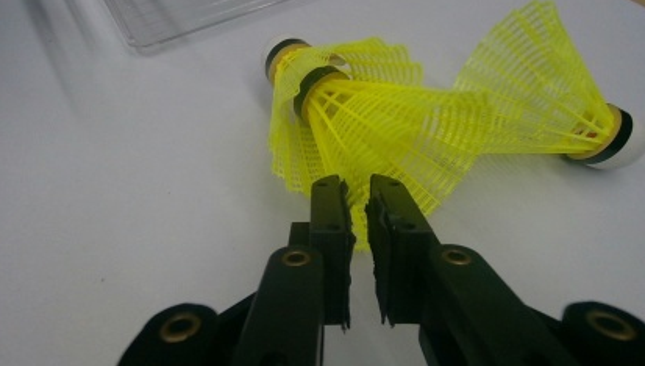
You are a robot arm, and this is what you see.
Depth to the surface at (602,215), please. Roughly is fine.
146 mm

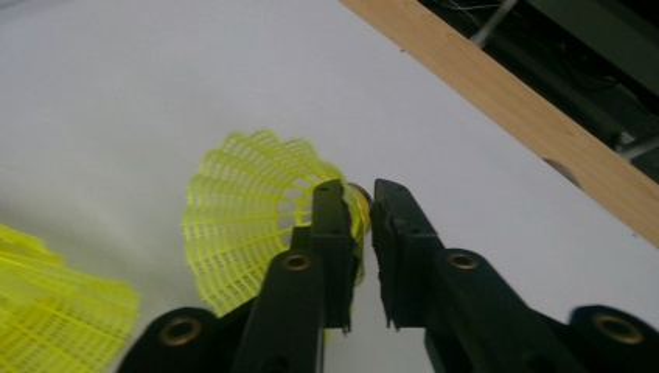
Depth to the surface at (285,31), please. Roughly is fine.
213 mm

